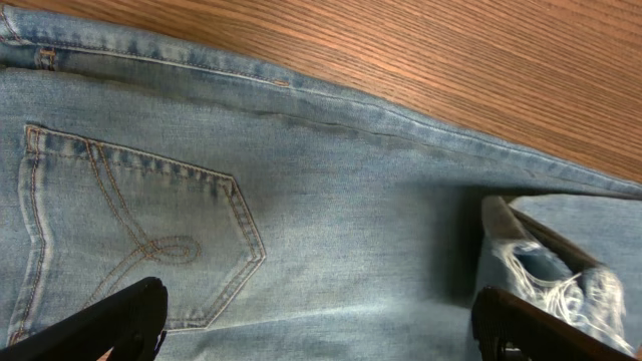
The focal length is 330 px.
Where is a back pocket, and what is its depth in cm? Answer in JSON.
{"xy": [140, 231], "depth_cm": 23.3}
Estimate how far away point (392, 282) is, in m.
0.28
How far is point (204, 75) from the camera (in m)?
0.22
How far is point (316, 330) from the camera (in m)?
0.28
